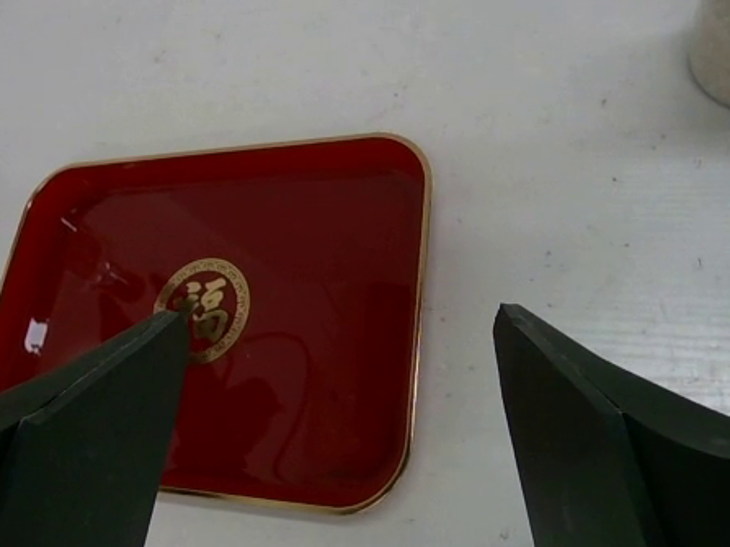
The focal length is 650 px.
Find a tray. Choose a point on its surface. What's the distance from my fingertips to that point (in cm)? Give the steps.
Where the fingertips would meet: pixel (339, 322), depth ≈ 14.9 cm
Tray: pixel (289, 245), depth ≈ 31.6 cm
Ahead = object depth − fingertip depth = 31.6 − 14.9 = 16.7 cm
Right of the fingertips ≈ -3.0 cm
Down from the fingertips ≈ -1.6 cm
Distance = √(ahead² + right² + down²) = √(16.7² + (-3.0)² + (-1.6)²) = 17.0 cm
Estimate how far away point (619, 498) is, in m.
0.077
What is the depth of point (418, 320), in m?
0.271
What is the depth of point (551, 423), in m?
0.105
